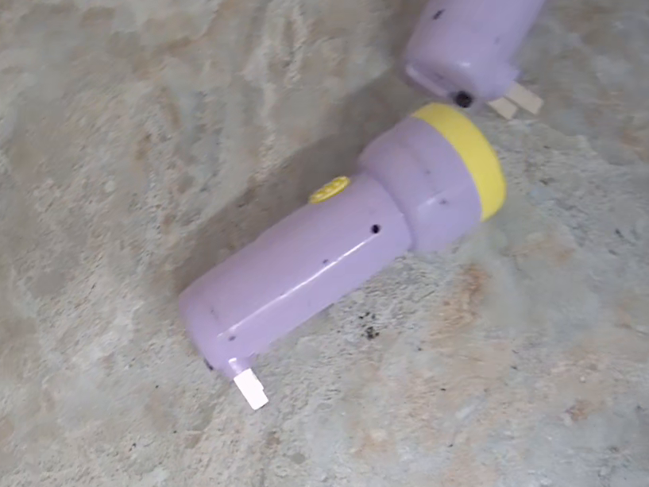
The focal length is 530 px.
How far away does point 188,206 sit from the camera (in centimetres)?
23.1

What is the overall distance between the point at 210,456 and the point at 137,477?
3.4cm

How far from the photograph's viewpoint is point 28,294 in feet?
0.704

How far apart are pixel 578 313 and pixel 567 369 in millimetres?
21

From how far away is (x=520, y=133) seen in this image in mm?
259

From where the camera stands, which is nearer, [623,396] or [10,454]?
[10,454]

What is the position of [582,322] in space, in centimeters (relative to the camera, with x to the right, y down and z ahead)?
(9.6, 3.1, 25.6)

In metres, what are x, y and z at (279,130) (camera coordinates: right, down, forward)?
(-0.022, -0.045, 0.241)

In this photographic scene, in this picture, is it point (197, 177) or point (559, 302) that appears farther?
point (559, 302)

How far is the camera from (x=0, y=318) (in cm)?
21.1

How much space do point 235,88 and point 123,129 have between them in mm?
52

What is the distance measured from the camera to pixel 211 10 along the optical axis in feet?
0.787

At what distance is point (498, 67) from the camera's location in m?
0.232

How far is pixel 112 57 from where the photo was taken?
0.756ft

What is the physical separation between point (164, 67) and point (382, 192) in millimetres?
108

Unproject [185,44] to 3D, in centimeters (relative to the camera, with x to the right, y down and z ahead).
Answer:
(-6.2, -8.3, 23.7)

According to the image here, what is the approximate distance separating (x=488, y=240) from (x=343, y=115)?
0.250 feet

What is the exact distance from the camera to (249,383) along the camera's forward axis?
215 millimetres

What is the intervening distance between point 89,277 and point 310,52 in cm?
13.2

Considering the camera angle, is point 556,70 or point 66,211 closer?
point 66,211

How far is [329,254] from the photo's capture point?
0.209 m
